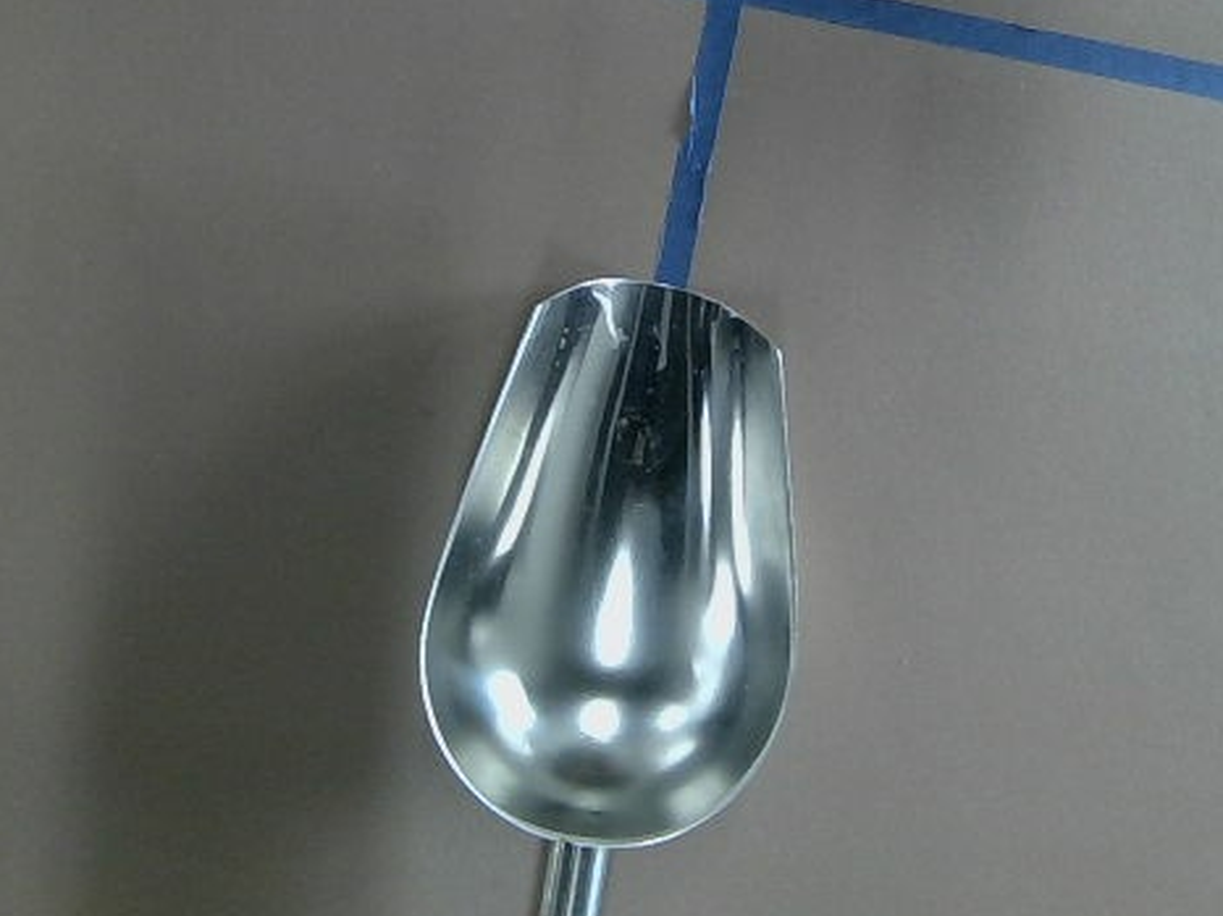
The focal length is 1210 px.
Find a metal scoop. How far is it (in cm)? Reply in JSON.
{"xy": [610, 610], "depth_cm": 32.3}
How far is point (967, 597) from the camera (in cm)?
35.8
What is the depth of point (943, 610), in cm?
35.8
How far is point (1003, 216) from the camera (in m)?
0.357
